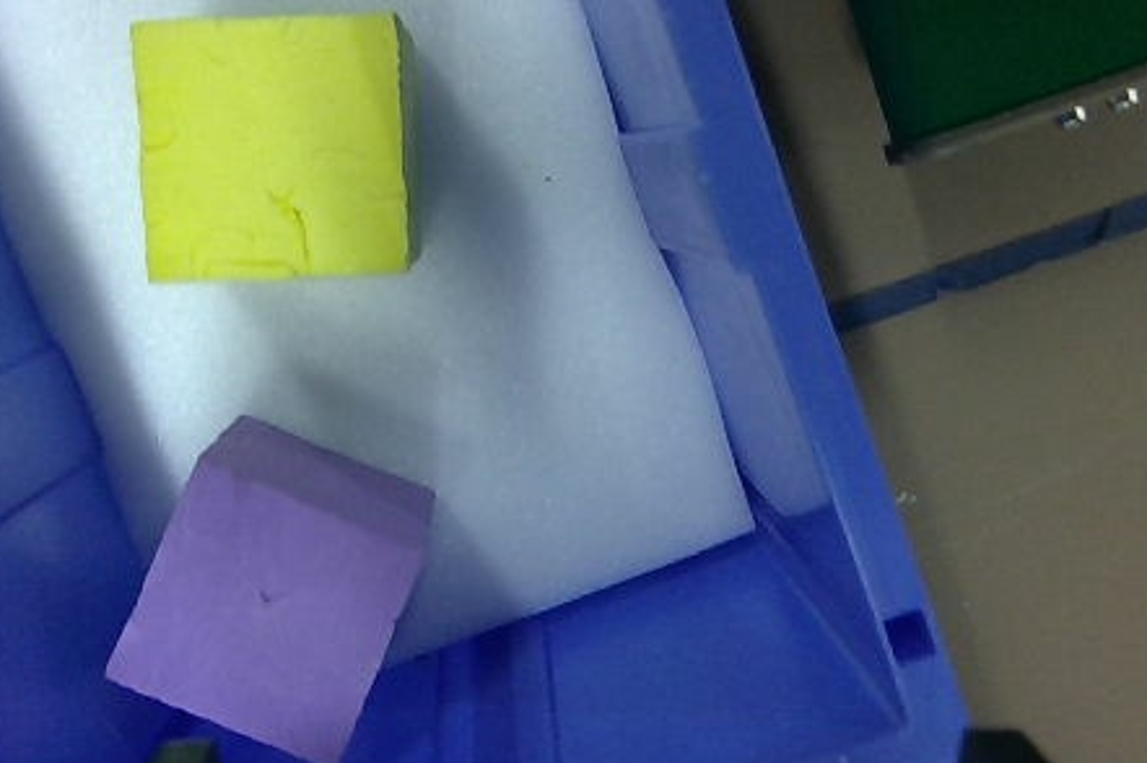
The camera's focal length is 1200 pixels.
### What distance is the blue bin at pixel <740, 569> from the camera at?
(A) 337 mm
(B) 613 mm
A

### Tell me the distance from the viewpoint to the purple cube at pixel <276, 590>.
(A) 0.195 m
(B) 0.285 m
B

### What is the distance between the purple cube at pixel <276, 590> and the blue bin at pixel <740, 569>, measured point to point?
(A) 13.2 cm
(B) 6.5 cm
A

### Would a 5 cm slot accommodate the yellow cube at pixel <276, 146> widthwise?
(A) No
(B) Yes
A

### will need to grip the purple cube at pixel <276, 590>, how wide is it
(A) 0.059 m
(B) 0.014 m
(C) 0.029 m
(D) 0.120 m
A

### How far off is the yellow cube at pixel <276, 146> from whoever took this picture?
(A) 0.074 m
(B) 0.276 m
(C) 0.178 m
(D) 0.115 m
B

